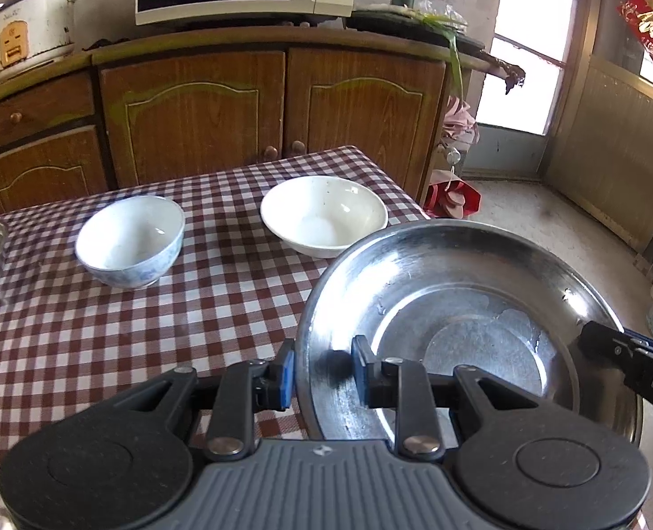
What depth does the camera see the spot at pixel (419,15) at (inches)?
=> approximately 22.6 inches
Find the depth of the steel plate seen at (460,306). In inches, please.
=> approximately 7.6 inches
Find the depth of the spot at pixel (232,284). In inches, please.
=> approximately 13.9 inches
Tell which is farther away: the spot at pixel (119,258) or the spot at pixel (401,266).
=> the spot at pixel (119,258)
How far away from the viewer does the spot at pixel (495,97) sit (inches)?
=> approximately 58.3 inches
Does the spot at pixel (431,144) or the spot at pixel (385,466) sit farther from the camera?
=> the spot at pixel (431,144)
